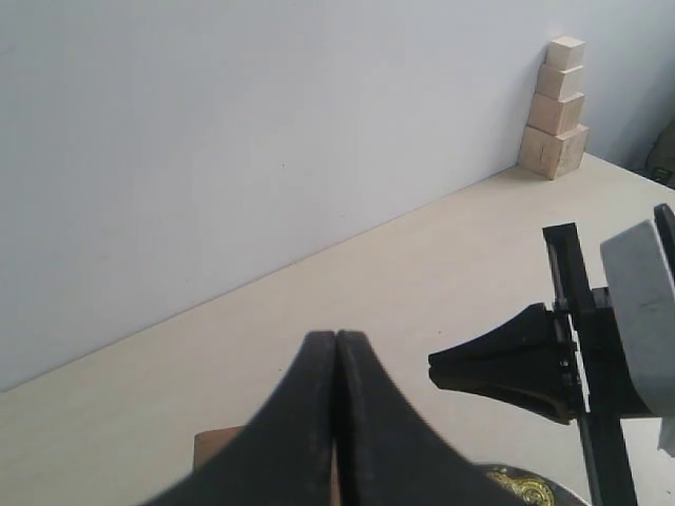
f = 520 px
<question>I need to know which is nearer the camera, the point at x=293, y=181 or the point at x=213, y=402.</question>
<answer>point at x=213, y=402</answer>
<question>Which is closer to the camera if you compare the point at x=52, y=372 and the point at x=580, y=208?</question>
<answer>point at x=52, y=372</answer>
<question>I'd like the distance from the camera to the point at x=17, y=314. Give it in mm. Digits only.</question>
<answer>562</answer>
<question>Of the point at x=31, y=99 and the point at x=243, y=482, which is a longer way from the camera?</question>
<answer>point at x=31, y=99</answer>
